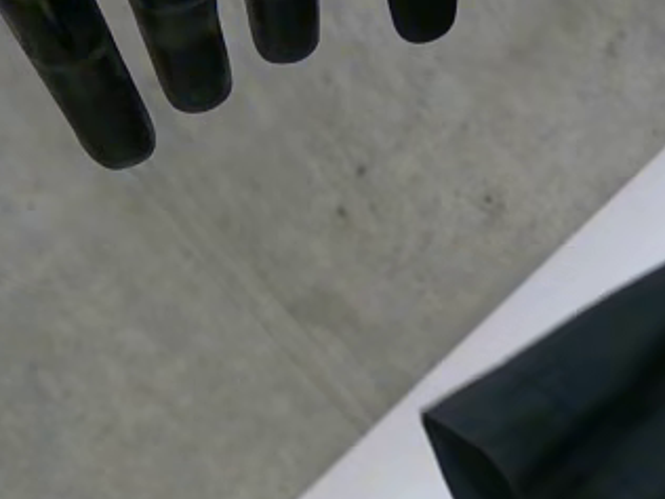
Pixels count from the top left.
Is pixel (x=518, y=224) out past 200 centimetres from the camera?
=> No.
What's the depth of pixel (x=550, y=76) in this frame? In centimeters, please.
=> About 76.8 centimetres.
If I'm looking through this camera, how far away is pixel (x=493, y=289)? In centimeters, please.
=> About 72.9 centimetres.
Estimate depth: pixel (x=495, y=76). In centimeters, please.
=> About 75.5 centimetres.
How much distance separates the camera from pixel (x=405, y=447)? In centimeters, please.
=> About 56.6 centimetres.
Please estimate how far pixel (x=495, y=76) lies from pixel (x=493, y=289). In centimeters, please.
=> About 19.2 centimetres.
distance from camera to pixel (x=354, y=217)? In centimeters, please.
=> About 70.7 centimetres.
